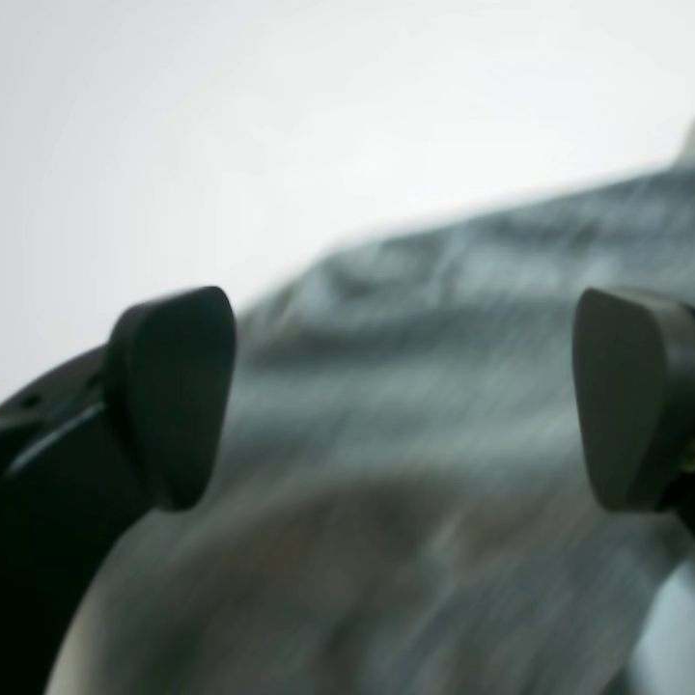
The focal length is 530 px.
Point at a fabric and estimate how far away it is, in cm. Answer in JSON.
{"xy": [396, 558], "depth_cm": 18.2}
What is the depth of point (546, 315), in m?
0.217
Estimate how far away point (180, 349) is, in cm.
8.9
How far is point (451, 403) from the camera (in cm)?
20.5
